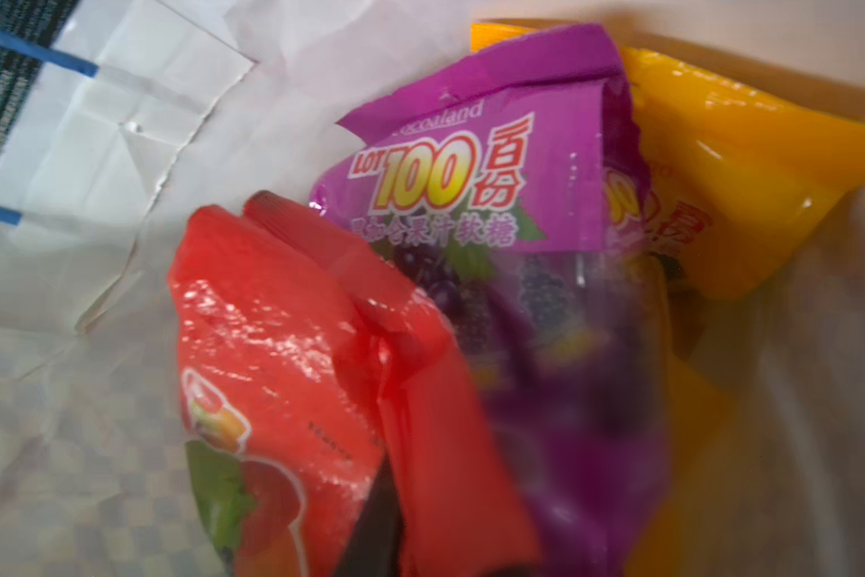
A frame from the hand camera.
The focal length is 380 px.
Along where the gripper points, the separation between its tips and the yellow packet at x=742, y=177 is 1.8 inches.
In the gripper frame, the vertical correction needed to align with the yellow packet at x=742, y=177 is 2.2 inches up.
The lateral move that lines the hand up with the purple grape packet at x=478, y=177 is 0.7 inches to the right.
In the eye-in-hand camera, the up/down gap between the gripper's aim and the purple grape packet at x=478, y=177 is 2.1 inches up.
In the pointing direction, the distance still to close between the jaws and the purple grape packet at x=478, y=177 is 2.0 inches.
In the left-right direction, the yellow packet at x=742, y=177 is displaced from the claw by 3.7 inches to the right.
